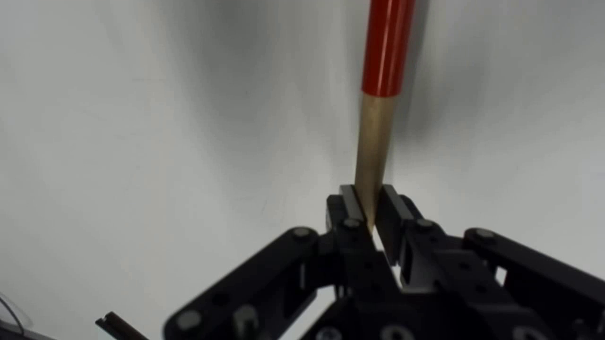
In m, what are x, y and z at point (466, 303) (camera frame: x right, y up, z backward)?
(0.040, -0.033, -0.086)

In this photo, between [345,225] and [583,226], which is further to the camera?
[583,226]

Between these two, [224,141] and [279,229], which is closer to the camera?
[224,141]

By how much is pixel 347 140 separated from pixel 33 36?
0.23m

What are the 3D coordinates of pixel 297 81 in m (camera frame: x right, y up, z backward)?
(-0.003, 0.049, -0.193)

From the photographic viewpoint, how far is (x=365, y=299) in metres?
0.09

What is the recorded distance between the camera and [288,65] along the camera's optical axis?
18.9cm

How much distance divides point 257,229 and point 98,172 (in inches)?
6.14

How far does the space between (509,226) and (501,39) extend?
0.11m

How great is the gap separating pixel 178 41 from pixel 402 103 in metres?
0.13

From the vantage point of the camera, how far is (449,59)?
0.527ft

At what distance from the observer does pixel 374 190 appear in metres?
0.16

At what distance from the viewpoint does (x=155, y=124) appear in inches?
9.81

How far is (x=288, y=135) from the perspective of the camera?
0.713 feet

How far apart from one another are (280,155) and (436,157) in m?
0.10

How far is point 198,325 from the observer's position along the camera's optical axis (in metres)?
0.08

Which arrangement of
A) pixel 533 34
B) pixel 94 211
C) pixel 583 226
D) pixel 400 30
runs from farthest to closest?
pixel 94 211
pixel 583 226
pixel 533 34
pixel 400 30

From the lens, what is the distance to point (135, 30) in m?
0.21

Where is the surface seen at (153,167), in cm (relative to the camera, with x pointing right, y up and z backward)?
(-12.0, 0.2, -28.0)

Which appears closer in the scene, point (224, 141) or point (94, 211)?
point (224, 141)

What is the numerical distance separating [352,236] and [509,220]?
0.13 m

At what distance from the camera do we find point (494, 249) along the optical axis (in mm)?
115

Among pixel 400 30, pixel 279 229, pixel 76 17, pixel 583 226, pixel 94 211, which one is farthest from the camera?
pixel 94 211
